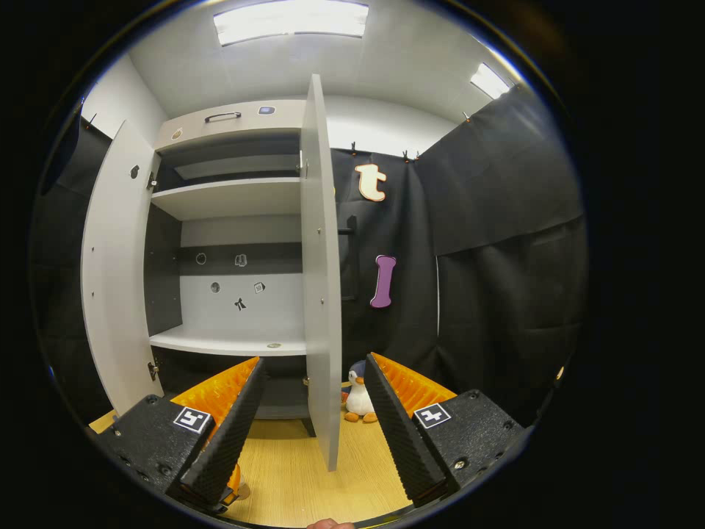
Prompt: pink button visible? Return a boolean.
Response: false

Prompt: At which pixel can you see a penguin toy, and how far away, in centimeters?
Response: (358, 397), 53.3 cm

